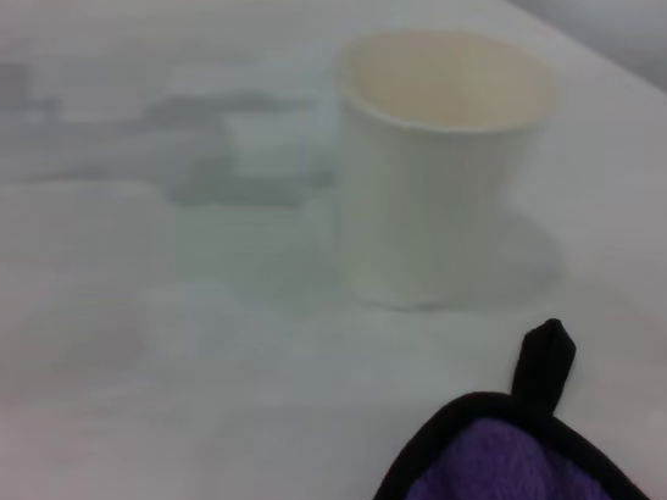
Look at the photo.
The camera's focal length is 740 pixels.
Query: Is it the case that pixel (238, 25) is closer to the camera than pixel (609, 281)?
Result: Nope.
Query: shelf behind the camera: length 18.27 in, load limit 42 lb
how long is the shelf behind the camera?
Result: the shelf is 18.27 in long.
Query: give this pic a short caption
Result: a plain pale cup stands on a light surface, with a fuzzy purple item edged in black nearby.
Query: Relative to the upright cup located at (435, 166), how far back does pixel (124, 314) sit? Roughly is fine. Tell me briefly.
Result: by 0.04 m
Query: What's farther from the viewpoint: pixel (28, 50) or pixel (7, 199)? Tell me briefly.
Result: Pixel (28, 50), I'd say.
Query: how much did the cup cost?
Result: can't tell from the photo
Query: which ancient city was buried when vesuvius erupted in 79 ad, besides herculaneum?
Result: pompeii
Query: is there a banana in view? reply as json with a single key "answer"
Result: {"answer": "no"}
